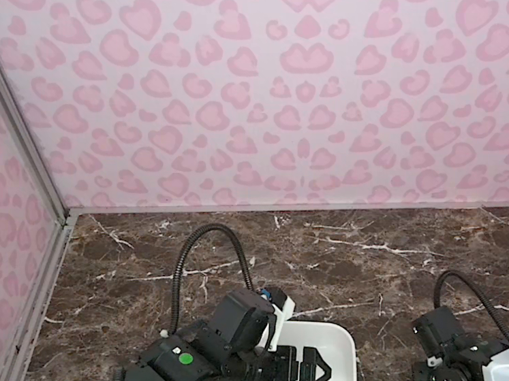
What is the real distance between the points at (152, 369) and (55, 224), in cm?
87.0
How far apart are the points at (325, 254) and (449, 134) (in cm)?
38.1
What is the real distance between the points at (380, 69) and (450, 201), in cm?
41.9
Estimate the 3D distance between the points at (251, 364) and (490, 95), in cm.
77.4
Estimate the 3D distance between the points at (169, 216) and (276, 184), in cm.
27.2
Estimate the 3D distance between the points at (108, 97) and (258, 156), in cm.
34.0
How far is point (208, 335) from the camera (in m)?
0.605
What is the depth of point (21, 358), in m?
1.014
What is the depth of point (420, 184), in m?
1.240
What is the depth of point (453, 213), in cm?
124.0
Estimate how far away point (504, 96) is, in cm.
105.3
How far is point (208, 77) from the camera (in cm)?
102.1
